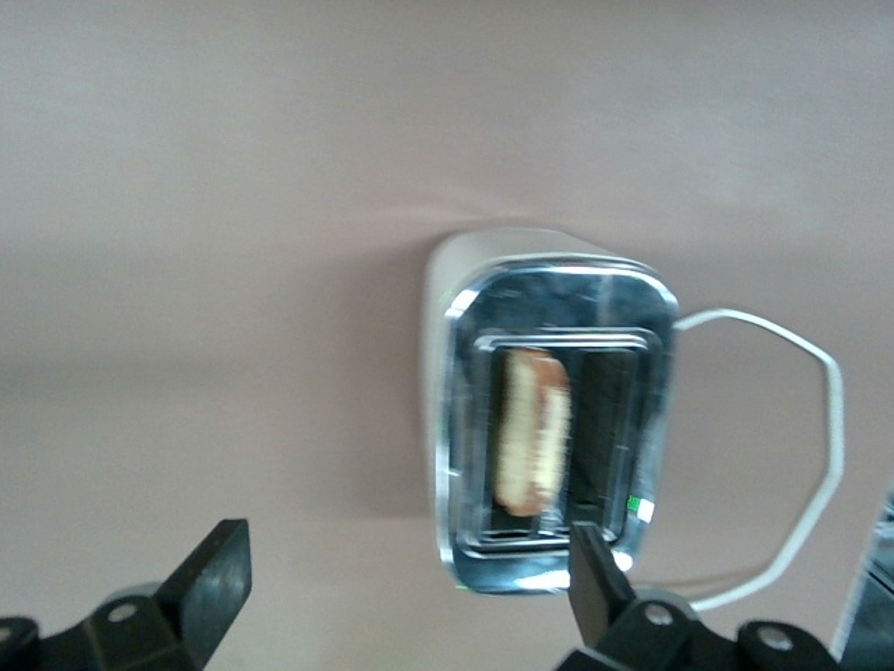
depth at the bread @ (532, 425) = 32.9cm
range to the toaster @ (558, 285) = 32.2cm
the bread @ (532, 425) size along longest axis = 10.9cm
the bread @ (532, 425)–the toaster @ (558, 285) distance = 8.6cm
